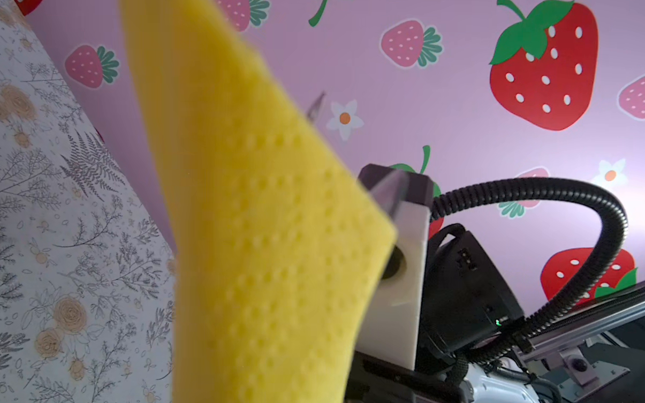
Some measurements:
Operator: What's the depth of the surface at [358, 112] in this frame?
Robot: I'd say 61.9 centimetres.
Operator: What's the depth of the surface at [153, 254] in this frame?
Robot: I'd say 56.4 centimetres.
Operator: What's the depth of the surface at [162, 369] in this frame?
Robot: I'd say 47.3 centimetres.
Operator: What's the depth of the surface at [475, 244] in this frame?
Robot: I'd say 21.6 centimetres.
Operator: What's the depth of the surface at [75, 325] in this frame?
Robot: I'd say 37.6 centimetres.
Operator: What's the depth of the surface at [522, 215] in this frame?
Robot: I'd say 67.0 centimetres.
